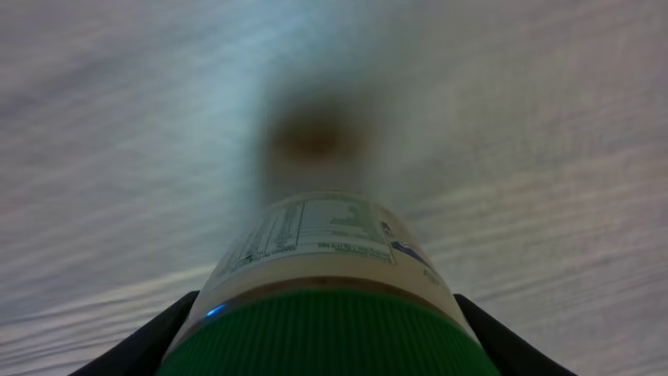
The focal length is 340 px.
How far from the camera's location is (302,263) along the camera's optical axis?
2.81 inches

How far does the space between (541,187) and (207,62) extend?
190 millimetres

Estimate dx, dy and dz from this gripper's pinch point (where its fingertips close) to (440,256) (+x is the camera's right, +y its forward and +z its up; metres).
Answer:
(0.065, 0.103, -0.006)

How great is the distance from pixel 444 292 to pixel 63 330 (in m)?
0.221

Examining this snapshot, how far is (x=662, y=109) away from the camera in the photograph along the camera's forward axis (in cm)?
18.2

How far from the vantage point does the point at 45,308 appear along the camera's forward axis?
0.188 m

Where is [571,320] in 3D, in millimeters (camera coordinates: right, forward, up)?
(157, 218, -87)

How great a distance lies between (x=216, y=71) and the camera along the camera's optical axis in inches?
6.31

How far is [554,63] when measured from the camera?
171mm

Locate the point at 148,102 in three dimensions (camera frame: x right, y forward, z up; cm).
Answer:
(-8.8, 16.2, 4.0)

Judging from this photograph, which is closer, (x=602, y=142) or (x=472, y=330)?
(x=472, y=330)

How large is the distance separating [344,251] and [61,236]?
0.178 metres

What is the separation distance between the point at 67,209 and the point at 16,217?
0.085ft

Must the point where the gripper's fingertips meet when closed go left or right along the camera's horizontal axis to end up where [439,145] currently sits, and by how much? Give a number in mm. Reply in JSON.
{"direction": "right", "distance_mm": 58}

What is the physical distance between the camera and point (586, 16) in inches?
6.52

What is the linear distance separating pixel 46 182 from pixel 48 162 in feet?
0.035

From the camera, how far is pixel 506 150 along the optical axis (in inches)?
7.19

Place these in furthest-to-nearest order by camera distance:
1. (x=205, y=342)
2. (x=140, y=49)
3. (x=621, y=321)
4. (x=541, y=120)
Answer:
(x=621, y=321), (x=541, y=120), (x=140, y=49), (x=205, y=342)

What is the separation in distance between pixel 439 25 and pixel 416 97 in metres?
0.035

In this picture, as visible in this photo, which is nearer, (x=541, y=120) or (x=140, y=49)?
(x=140, y=49)

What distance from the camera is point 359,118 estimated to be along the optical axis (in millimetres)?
172

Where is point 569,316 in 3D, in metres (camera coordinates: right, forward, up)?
(0.155, 0.217, -0.084)

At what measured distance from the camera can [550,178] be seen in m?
0.189

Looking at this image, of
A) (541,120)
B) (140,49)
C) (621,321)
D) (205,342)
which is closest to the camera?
(205,342)

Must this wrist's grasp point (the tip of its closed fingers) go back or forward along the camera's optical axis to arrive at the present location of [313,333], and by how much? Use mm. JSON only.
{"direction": "back", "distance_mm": 39}

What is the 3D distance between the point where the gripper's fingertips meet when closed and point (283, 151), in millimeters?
98

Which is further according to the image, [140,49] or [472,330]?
[140,49]
